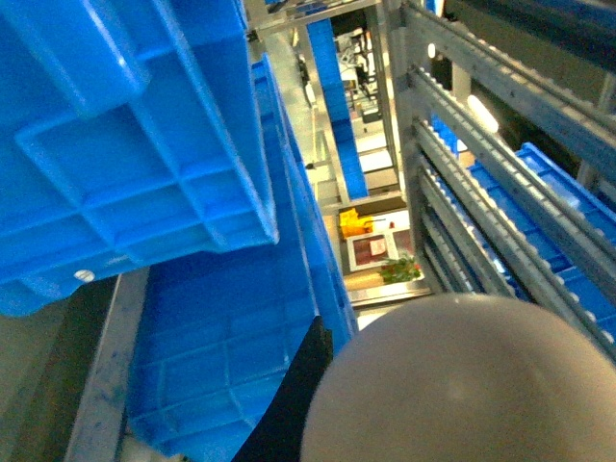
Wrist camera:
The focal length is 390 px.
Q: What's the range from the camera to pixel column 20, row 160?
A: 15.2 centimetres
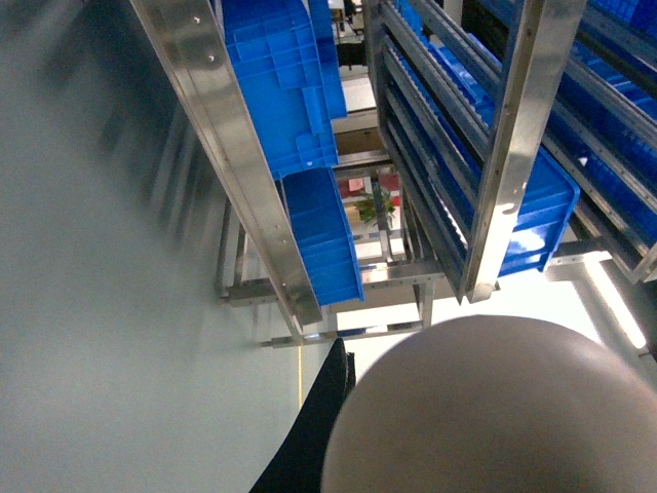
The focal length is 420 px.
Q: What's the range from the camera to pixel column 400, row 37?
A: 137.5 centimetres
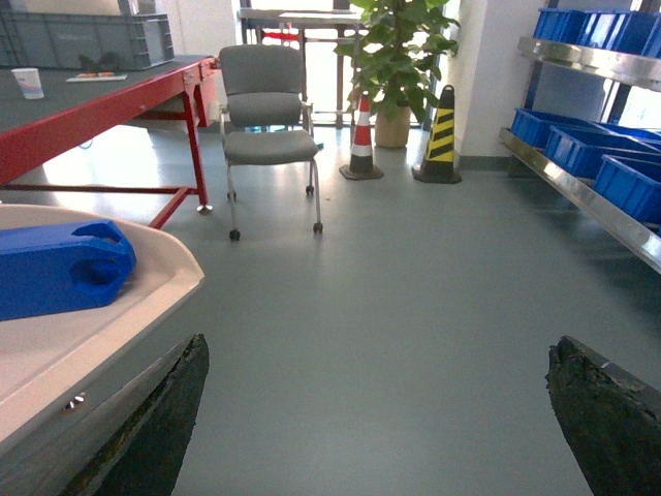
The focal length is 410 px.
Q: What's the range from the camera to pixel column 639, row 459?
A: 7.1 centimetres
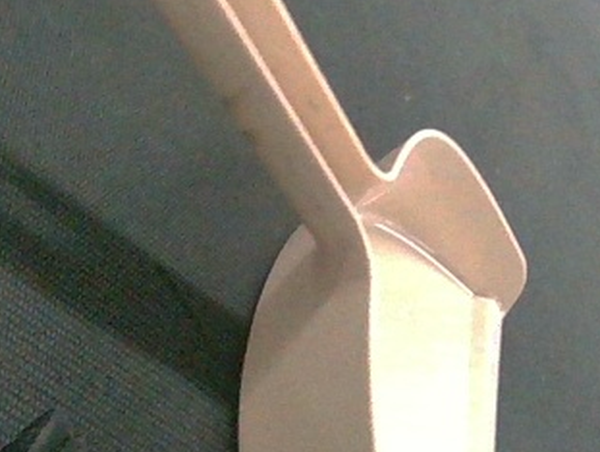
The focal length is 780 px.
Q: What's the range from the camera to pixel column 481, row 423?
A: 36.8 centimetres
